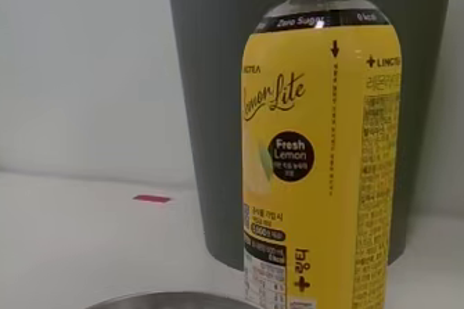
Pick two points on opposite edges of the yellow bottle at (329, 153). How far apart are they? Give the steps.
Physical size ≈ 6.1 cm
Edges: (243, 153), (395, 153)
Size in pixels = 395 − 243 = 152 px
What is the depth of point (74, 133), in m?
0.70
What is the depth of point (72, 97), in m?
0.68
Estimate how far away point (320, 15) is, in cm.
19.9
